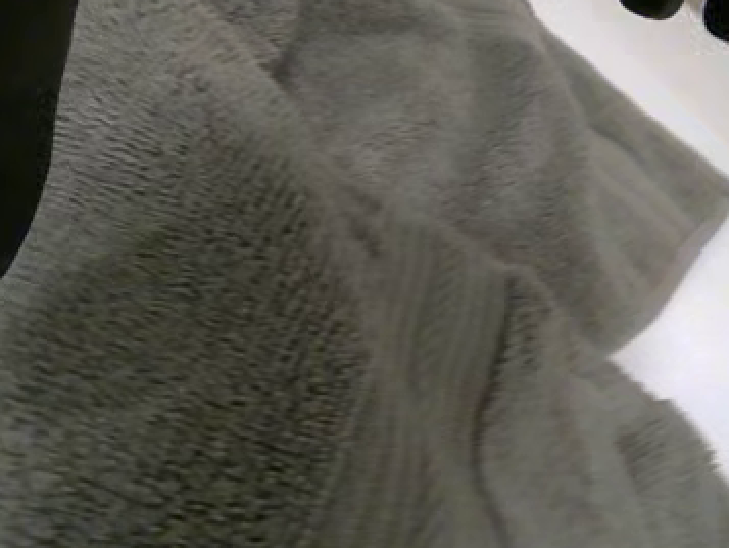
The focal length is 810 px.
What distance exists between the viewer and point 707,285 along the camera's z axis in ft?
1.341

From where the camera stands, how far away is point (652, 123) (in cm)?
46.7

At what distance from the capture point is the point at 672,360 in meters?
0.363

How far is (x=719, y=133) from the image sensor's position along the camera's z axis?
51.6 centimetres

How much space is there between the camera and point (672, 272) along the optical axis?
40.0 cm
